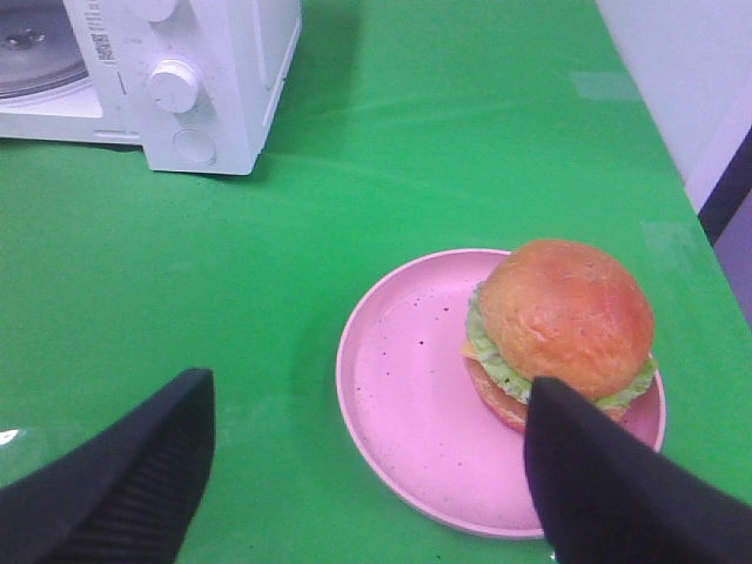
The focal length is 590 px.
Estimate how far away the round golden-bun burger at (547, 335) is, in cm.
33.4
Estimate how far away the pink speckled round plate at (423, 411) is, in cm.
41.5
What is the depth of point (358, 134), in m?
0.594
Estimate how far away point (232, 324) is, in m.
0.442
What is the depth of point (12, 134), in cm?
55.2
